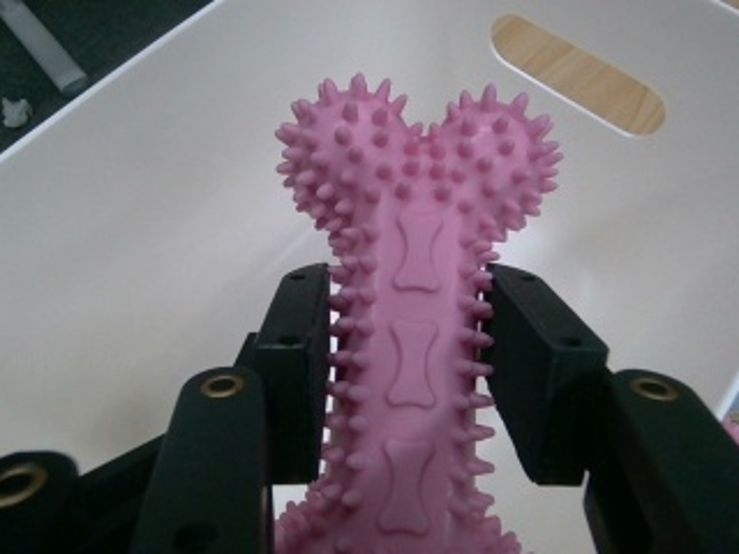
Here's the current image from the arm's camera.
Prompt: please estimate depth for point (100, 42)
No need to be exact.
Response: 1249 millimetres

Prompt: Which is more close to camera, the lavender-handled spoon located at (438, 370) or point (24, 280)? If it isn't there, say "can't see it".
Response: can't see it

Prompt: distance camera the pink spiked bone-shaped toy located at (412, 301)
No need to be exact. If it isn't there, say "can't see it".
Response: 81 millimetres

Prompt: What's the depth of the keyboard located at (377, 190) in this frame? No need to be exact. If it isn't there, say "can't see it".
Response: can't see it

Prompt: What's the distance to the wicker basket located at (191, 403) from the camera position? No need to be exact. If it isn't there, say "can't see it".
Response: can't see it

